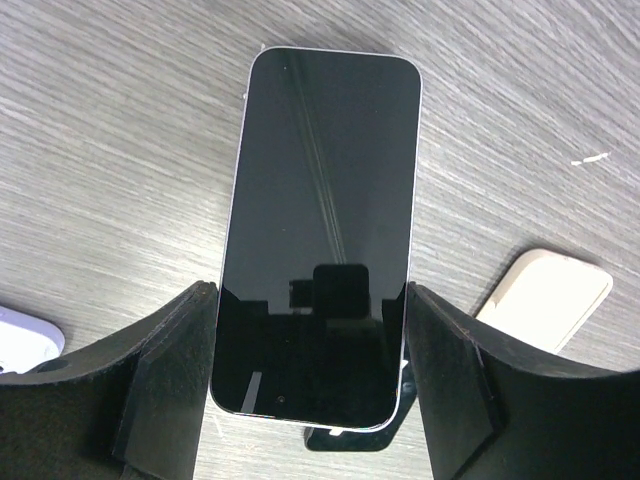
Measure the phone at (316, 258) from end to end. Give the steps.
Physical size ≈ 13.1 cm
Endpoints: (302, 423), (335, 51)
Apparent size = √((335 - 302)² + (423 - 51)²) = 373 px
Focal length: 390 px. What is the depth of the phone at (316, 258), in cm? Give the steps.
Depth = focal length · physical size / apparent size = 390 · 13.1 / 373 = 13.7 cm
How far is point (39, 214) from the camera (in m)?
0.184
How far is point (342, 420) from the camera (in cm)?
13.4
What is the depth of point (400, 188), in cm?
13.7
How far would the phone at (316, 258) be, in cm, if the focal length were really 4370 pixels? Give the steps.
Depth = focal length · physical size / apparent size = 4370 · 13.1 / 373 = 153.5 cm
